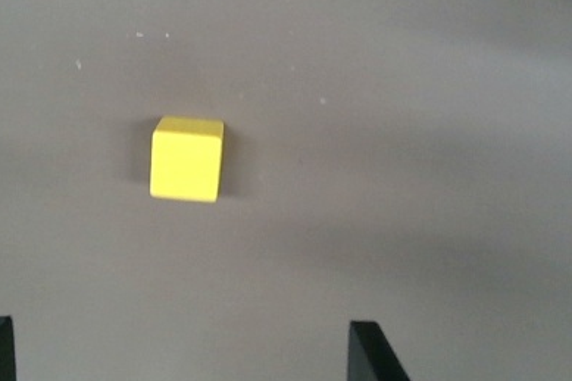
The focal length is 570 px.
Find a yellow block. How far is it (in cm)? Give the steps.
Location: (186, 143)
Endpoints: (183, 198), (189, 118)
Size in pixels = √((189 - 183)² + (198 - 118)²) = 80 px
True size ≈ 6.2 cm
Distance = focal length × true size / size in pixels = 570 × 6.2 / 80 = 44.2 cm
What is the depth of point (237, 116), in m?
0.452
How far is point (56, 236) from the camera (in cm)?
48.5
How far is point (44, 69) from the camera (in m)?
0.448
